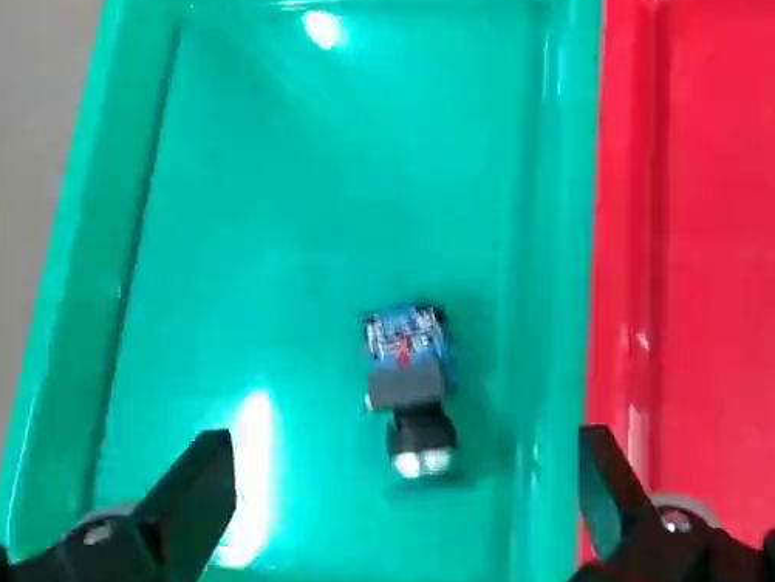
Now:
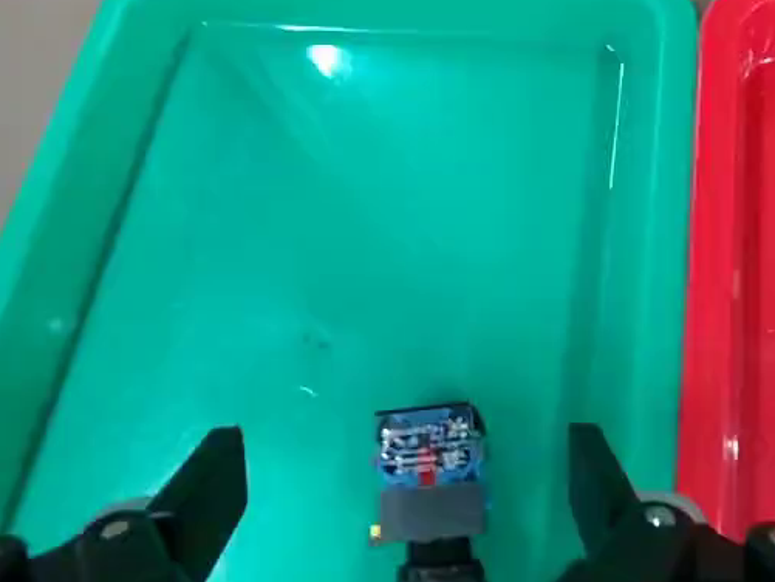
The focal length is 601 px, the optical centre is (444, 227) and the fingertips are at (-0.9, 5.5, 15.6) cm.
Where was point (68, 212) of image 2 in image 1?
[106, 192]
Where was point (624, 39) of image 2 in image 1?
out of view
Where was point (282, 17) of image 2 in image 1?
out of view
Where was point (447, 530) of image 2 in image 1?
[420, 396]
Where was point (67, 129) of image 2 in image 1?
[94, 116]
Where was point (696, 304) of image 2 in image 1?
[604, 207]
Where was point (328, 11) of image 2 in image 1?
out of view
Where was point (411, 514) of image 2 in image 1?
[392, 389]
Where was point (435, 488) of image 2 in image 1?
[409, 368]
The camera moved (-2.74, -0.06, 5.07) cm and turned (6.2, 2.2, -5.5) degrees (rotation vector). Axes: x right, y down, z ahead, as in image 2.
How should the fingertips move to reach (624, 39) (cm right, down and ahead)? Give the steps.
Match in image 1: out of view, so can't triangulate
Depth ≈ 25.0 cm
Right of the camera = (x − centre x) × depth ÷ focal length = (624 − 444) × 25.0 ÷ 601 = 7.5 cm
Down from the camera = (y − centre y) × depth ÷ focal length = (39 − 227) × 25.0 ÷ 601 = -7.8 cm
Offset = (right, down, depth) − fingertips = (7.5, -7.8, 25.0) − (-0.9, 5.5, 15.6) = (8.4, -13.3, 9.4) cm
If I closed now, would that point be between the fingertips? no
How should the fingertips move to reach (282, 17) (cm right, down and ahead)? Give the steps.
Match in image 1: out of view, so can't triangulate
Depth ≈ 28.9 cm
Right of the camera = (x − centre x) × depth ÷ focal length = (282 − 444) × 28.9 ÷ 601 = -7.8 cm
Down from the camera = (y − centre y) × depth ÷ focal length = (17 − 227) × 28.9 ÷ 601 = -10.1 cm
Offset = (right, down, depth) − fingertips = (-7.8, -10.1, 28.9) − (-0.9, 5.5, 15.6) = (-6.9, -15.6, 13.3) cm
If I closed now, would that point be between the fingertips? no
